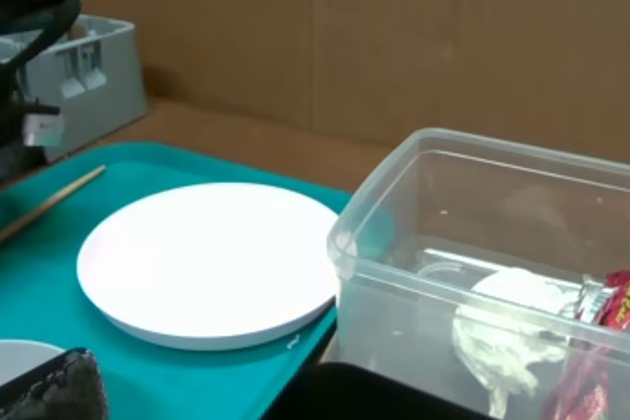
Compute the distance along the gripper's forward axis from the finger tips to the teal plastic tray at column 192, row 399. (Unit: centimetres) Reply in plain English. Answer: Along where the gripper points, the separation between its tips and the teal plastic tray at column 192, row 399 is 16.4 centimeters.
What's the planar correction from the current tool axis to the teal plastic tray at column 192, row 399, in centimetres? Reply in plain English. Answer: Pointing the fingers straight at the teal plastic tray at column 192, row 399 calls for a shift of 10.4 centimeters left and 17.4 centimeters down.
